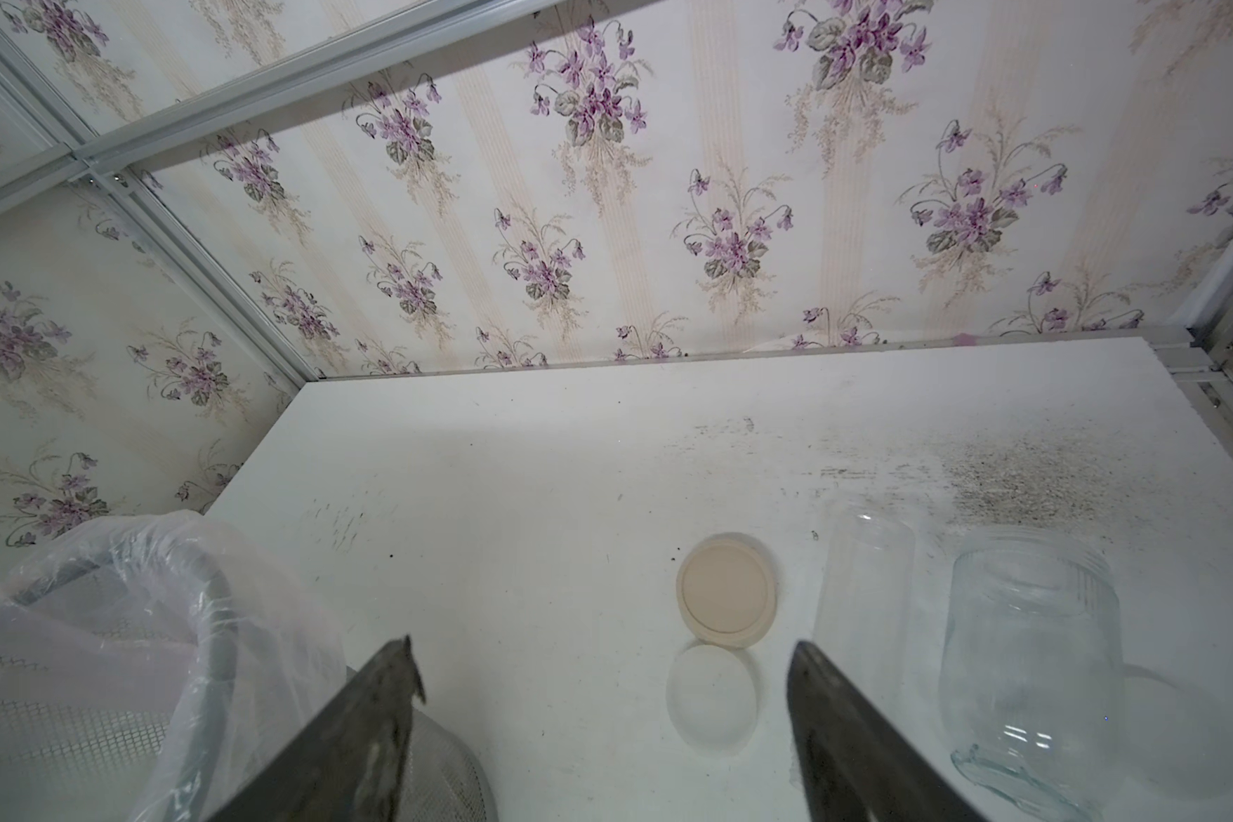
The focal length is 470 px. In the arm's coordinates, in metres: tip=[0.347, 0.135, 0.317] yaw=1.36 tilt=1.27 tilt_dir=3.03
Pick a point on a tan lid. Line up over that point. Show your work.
Tan lid: pixel (726, 591)
Going straight down, the gripper lands: below the image
Offset right in the image ≈ 0.019 m
Offset up in the image ≈ 0.146 m
Image right, in the arm's axes = (cos(yaw), sin(yaw)) = (cos(1.36), sin(1.36)) = (0.209, 0.978)
Image up, in the arm's axes = (-sin(yaw), cos(yaw)) = (-0.978, 0.209)
Move = offset right * image right + offset up * image up = 0.019 * (0.209, 0.978) + 0.146 * (-0.978, 0.209) = (-0.139, 0.049) m
New position = tip + move = (0.347, 0.135) + (-0.139, 0.049) = (0.208, 0.184) m
Distance to move = sqrt((-0.139)^2 + 0.049^2) = 0.147 m
Lined up to begin with (within 0.02 m)? 0.147 >= 0.02, so no
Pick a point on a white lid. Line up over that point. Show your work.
White lid: pixel (712, 698)
Going straight down, the gripper lands: below the image
Offset right in the image ≈ -0.005 m
Offset up in the image ≈ 0.075 m
Image right, in the arm's axes = (cos(yaw), sin(yaw)) = (cos(1.36), sin(1.36)) = (0.209, 0.978)
Image up, in the arm's axes = (-sin(yaw), cos(yaw)) = (-0.978, 0.209)
Move = offset right * image right + offset up * image up = -0.005 * (0.209, 0.978) + 0.075 * (-0.978, 0.209) = (-0.074, 0.011) m
New position = tip + move = (0.347, 0.135) + (-0.074, 0.011) = (0.273, 0.146) m
Distance to move = sqrt((-0.074)^2 + 0.011^2) = 0.075 m
Lined up to begin with (within 0.02 m)? 0.075 >= 0.02, so no
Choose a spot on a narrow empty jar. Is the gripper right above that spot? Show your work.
Narrow empty jar: pixel (862, 585)
Going straight down, the gripper lands: below the image
Offset right in the image ≈ 0.124 m
Offset up in the image ≈ 0.141 m
Image right, in the arm's axes = (cos(yaw), sin(yaw)) = (cos(1.36), sin(1.36)) = (0.209, 0.978)
Image up, in the arm's axes = (-sin(yaw), cos(yaw)) = (-0.978, 0.209)
Move = offset right * image right + offset up * image up = 0.124 * (0.209, 0.978) + 0.141 * (-0.978, 0.209) = (-0.112, 0.151) m
New position = tip + move = (0.347, 0.135) + (-0.112, 0.151) = (0.235, 0.286) m
Distance to move = sqrt((-0.112)^2 + 0.151^2) = 0.188 m
Lined up (within 0.02 m)? 0.188 >= 0.02, so no
